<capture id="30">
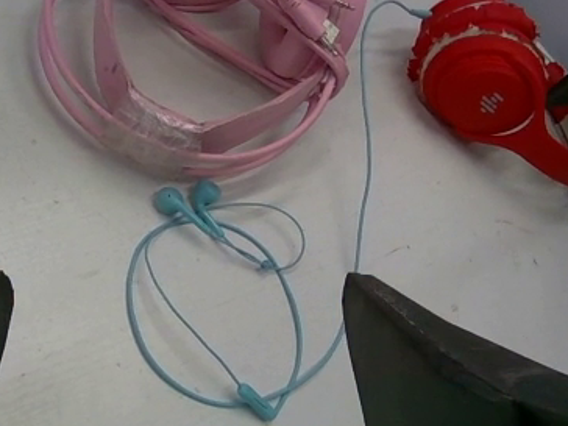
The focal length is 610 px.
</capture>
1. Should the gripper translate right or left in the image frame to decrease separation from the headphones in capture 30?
Right
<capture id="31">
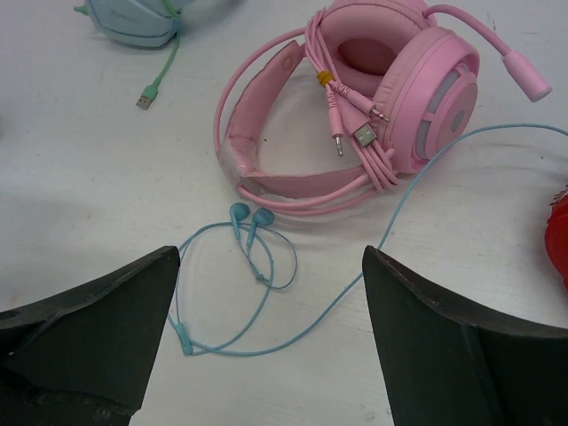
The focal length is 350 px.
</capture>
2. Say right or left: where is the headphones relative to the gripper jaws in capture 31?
Right
